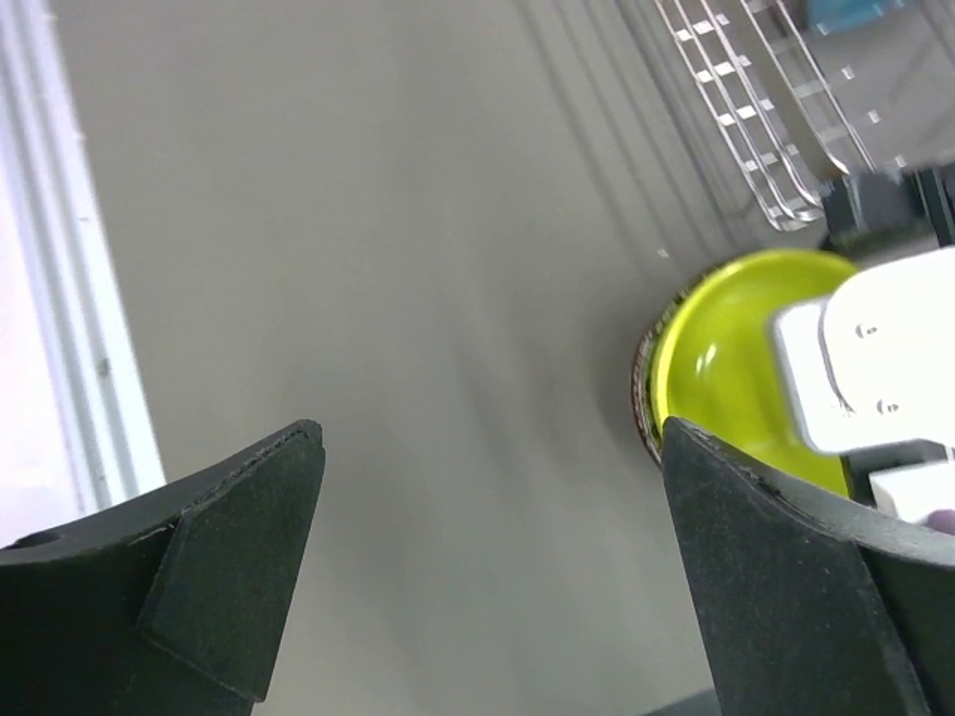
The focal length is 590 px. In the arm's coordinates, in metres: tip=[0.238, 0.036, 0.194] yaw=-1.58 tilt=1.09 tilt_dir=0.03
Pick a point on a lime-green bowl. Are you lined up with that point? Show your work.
Lime-green bowl: at (714, 376)
Going straight down, the gripper lands at: (517, 462)
Gap right in the picture ≈ 0.097 m
Gap up in the picture ≈ 0.038 m
Picture right, in the arm's axes = (cos(yaw), sin(yaw)) = (cos(-1.58), sin(-1.58)) = (-0.009, -1.000)
Picture up, in the arm's axes = (-sin(yaw), cos(yaw)) = (1.000, -0.009)
Move = gap right * picture right + gap up * picture up = 0.097 * (-0.009, -1.000) + 0.038 * (1.000, -0.009) = (0.037, -0.097) m
Target = tip + move = (0.238, 0.036) + (0.037, -0.097) = (0.275, -0.061) m
Length of the move = sqrt(0.037^2 + (-0.097)^2) = 0.104 m
Lined up (within 0.02 m)? 0.104 >= 0.02, so no
